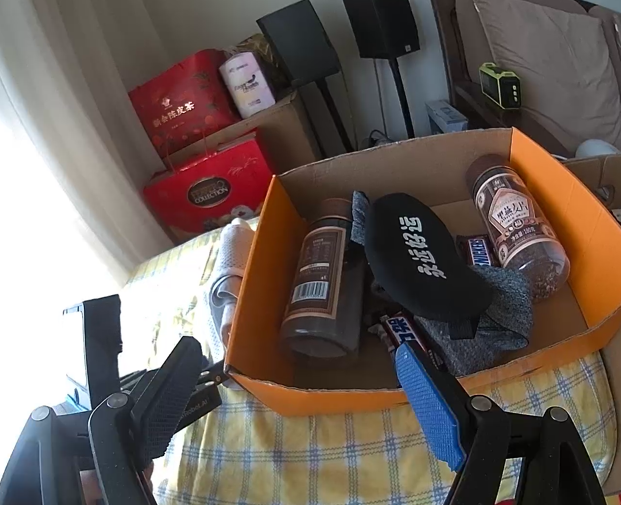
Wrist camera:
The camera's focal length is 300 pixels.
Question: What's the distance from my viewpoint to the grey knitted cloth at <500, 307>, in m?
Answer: The grey knitted cloth at <500, 307> sits about 0.184m away.

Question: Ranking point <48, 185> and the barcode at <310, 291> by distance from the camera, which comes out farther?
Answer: That's point <48, 185>.

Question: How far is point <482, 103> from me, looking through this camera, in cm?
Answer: Maybe 57.7cm.

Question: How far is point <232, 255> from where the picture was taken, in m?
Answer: Somewhere near 0.263m.

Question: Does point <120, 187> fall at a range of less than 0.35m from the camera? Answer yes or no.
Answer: no

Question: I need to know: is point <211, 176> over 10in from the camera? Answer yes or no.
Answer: yes

